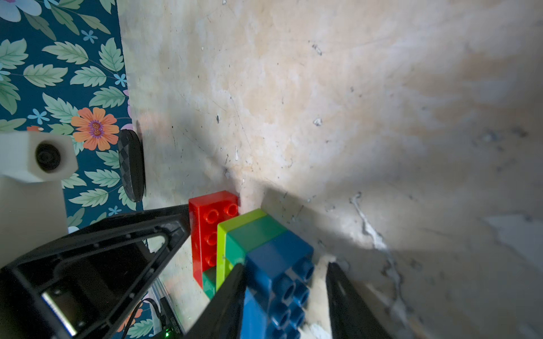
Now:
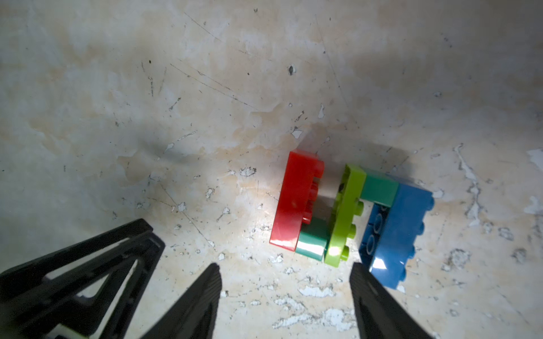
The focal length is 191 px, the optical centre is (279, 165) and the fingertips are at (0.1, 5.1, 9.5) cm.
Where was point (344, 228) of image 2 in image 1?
[219, 282]
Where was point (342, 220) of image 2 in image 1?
[218, 274]
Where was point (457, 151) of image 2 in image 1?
[356, 204]
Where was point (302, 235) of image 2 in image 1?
[204, 277]
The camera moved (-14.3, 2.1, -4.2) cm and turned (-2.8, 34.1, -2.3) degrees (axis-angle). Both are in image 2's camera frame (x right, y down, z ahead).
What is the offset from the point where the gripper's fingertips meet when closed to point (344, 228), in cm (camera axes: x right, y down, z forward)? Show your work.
Same point in image 1: (219, 282)
Lens distortion: small
Corrected for the turn = (219, 282) rotated by (2.8, -34.1, 2.3) degrees = (37, 320)
Disparity in x = 37 - 344 = -307 px
Pixels from centre = 37 - 279 = -242 px
Depth = (focal length * move right - pixels from centre * move ahead) / disparity = (191 * (-14.3) - (-242) * (-4.2)) / (-307) = (-2731.3 - 1016.4) / (-307) = -3747.7 / (-307) = 12.2 cm
Right of the camera: about 4.1 cm
Down from the camera: about 3.8 cm
From the fingertips = (right, down, depth) - fingertips = (4.1, 3.8, 12.2) - (0.1, 5.1, 9.5) = (4.0, -1.3, 2.7) cm
If I closed now, would that point be between the fingertips? no
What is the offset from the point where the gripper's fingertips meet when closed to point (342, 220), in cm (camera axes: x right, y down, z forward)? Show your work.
Same point in image 1: (218, 274)
Lens distortion: small
Corrected for the turn = (218, 274) rotated by (2.8, -34.1, 2.3) degrees = (35, 309)
Disparity in x = 35 - 342 = -307 px
Pixels from centre = 35 - 279 = -244 px
Depth = (focal length * move right - pixels from centre * move ahead) / disparity = (191 * (-14.3) - (-244) * (-4.2)) / (-307) = (-2731.3 - 1024.8) / (-307) = -3756.1 / (-307) = 12.2 cm
Right of the camera: about 4.0 cm
Down from the camera: about 3.3 cm
From the fingertips = (right, down, depth) - fingertips = (4.0, 3.3, 12.2) - (0.1, 5.1, 9.5) = (3.9, -1.8, 2.7) cm
If I closed now, would that point be between the fingertips? no
